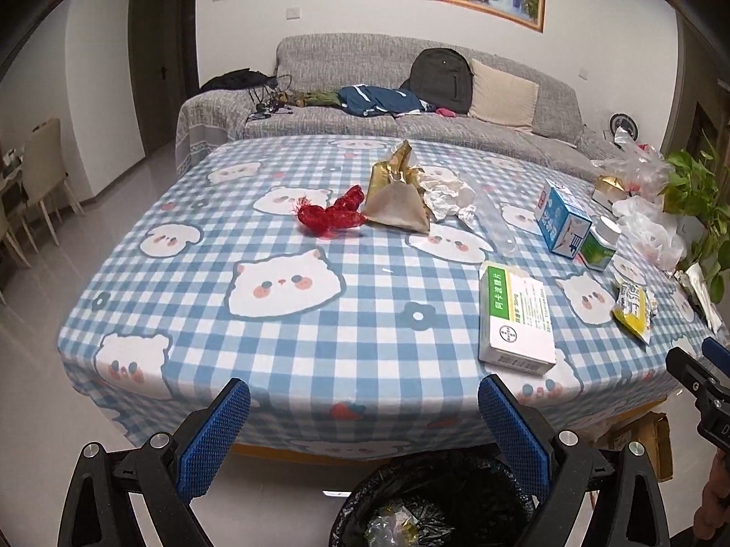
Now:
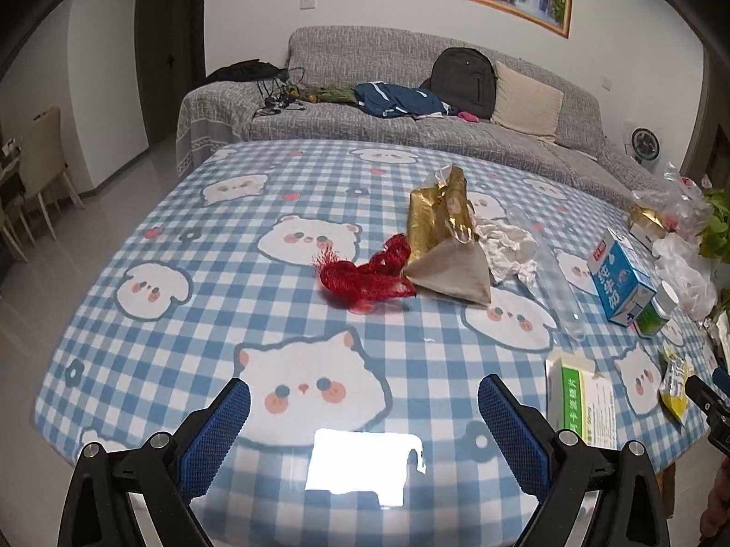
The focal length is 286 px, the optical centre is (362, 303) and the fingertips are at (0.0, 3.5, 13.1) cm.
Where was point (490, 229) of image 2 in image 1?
[434, 184]
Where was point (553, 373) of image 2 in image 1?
[484, 276]
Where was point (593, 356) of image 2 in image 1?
[530, 272]
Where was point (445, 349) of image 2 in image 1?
[389, 258]
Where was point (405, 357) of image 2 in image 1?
[358, 262]
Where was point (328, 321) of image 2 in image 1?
[303, 244]
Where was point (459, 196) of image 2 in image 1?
[399, 156]
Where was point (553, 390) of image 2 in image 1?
[483, 286]
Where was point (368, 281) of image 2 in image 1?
[332, 217]
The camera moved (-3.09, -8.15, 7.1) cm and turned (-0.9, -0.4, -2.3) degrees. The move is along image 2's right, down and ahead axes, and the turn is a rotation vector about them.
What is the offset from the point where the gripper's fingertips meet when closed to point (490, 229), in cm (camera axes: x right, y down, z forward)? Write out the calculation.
Same point in image 1: (434, 184)
Lens distortion: too large to triangulate
Depth ≈ 27.1 cm
Right of the camera ≈ 13.4 cm
Down from the camera ≈ -7.8 cm
From the fingertips = (right, down, depth) - fingertips = (13.4, -7.8, 27.1) - (0.0, 3.5, 13.1) = (13.4, -11.3, 14.0) cm
If I closed now, would that point be between the fingertips? no
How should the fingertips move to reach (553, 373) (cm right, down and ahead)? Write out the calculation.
Same point in image 1: (484, 276)
Lens distortion: too large to triangulate
Depth ≈ 18.1 cm
Right of the camera ≈ 14.8 cm
Down from the camera ≈ 5.5 cm
From the fingertips = (right, down, depth) - fingertips = (14.8, 5.5, 18.1) - (0.0, 3.5, 13.1) = (14.8, 2.0, 5.0) cm
If I closed now, would that point be between the fingertips? no
